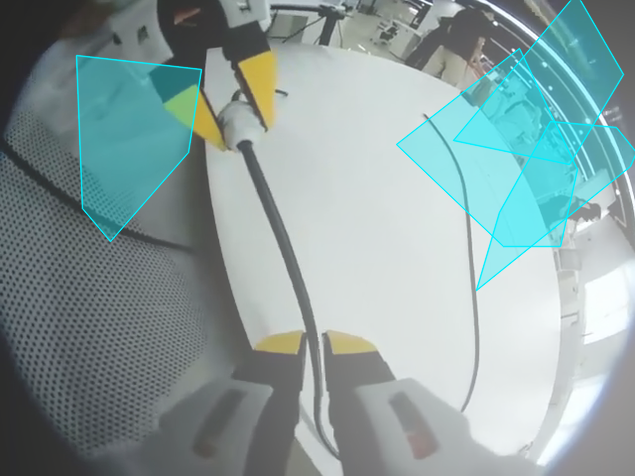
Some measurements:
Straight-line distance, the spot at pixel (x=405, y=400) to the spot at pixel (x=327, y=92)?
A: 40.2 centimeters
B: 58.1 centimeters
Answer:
A
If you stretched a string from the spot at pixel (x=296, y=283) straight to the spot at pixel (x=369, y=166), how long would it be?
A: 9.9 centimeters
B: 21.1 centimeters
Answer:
B
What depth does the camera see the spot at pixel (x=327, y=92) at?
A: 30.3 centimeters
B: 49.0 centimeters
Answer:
A
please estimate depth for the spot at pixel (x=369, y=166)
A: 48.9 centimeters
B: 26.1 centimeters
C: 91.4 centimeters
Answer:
B
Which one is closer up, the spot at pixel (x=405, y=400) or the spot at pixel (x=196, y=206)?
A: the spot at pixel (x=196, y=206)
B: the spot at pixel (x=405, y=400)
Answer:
B
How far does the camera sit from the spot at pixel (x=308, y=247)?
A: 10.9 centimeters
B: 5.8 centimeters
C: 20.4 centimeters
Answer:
C
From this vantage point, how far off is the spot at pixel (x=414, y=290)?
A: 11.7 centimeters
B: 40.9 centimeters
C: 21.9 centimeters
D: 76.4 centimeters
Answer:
C
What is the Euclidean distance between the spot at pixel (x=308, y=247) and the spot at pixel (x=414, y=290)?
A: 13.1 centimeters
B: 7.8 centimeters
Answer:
A
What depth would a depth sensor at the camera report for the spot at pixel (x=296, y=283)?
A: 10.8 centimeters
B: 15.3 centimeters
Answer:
A
